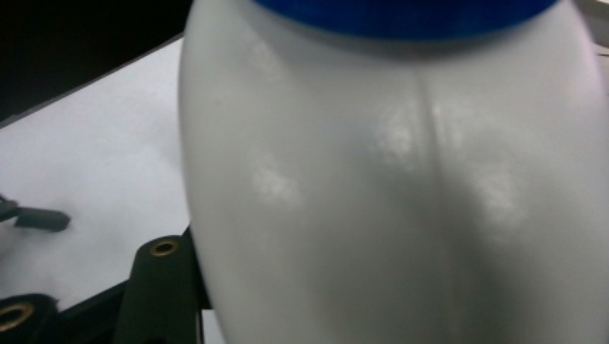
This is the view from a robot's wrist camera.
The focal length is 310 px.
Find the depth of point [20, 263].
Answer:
30.2 cm
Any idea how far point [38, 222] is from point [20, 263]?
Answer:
4.3 cm
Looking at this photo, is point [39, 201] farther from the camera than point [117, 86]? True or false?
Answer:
False
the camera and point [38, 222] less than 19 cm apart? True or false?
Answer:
False
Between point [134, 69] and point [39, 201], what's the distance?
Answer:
23.6 cm
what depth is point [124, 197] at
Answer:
34.6 cm
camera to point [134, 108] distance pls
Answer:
42.8 cm
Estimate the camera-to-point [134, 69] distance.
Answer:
47.7 cm
